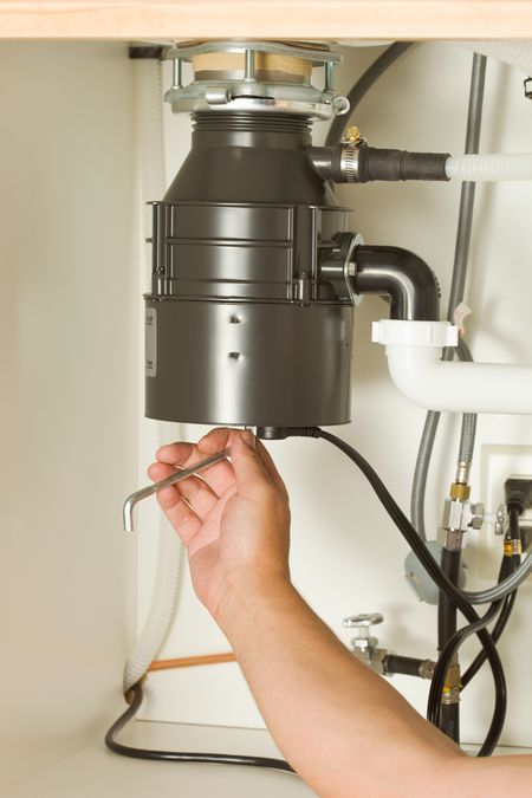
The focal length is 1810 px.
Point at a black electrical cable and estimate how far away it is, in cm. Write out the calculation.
Position in the image: (436, 576)
Edges: (318, 427), (505, 715)
Span in the image = sqrt((505 - 318)^2 + (715 - 427)^2) = 343 px
Physical span ≈ 28.9 cm
Distance = focal length * physical span / span in the image = 1810 * 28.9 / 343 = 152.5 cm
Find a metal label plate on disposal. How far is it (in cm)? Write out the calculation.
Position in the image: (150, 342)
Edges: (150, 307), (150, 376)
Span in the image = 376 - 307 = 69 px
Physical span ≈ 5.4 cm
Distance = focal length * physical span / span in the image = 1810 * 5.4 / 69 = 141.7 cm
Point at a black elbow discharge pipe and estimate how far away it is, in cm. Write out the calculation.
Position in the image: (399, 281)
Edges: (355, 251), (439, 311)
Span in the image = sqrt((439 - 355)^2 + (311 - 251)^2) = 103 px
Physical span ≈ 8.0 cm
Distance = focal length * physical span / span in the image = 1810 * 8.0 / 103 = 140.6 cm
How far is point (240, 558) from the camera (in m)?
1.358
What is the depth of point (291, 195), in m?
1.390
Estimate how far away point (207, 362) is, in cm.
138.5
